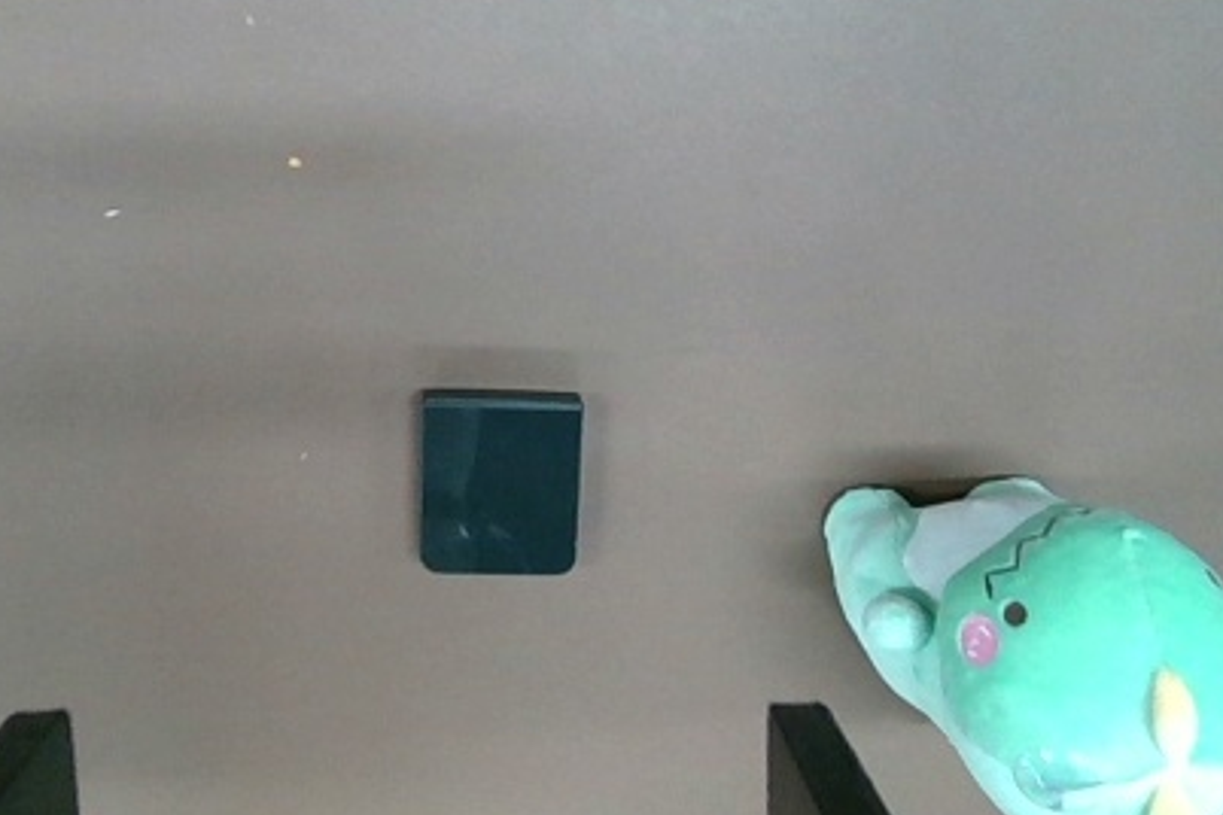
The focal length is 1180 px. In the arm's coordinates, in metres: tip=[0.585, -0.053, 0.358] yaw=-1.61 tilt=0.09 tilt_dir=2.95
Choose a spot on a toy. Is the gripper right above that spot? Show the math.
Toy: pixel (1078, 652)
Going straight down, the gripper lands at: (477, 269)
Error right in the picture ~ 0.196 m
Error up in the picture ~ -0.100 m
Picture right, in the arm's axes = (cos(yaw), sin(yaw)) = (cos(-1.61), sin(-1.61)) = (-0.039, -0.999)
Picture up, in the arm's axes = (-sin(yaw), cos(yaw)) = (0.999, -0.039)
Move = error right * picture right + error up * picture up = 0.196 * (-0.039, -0.999) + (-0.100) * (0.999, -0.039) = (-0.108, -0.192) m
Target = tip + move = (0.585, -0.053) + (-0.108, -0.192) = (0.477, -0.245) m
Length of the move = sqrt((-0.108)**2 + (-0.192)**2) = 0.220 m
Lined up (within 0.02 m)? 0.220 >= 0.02, so no
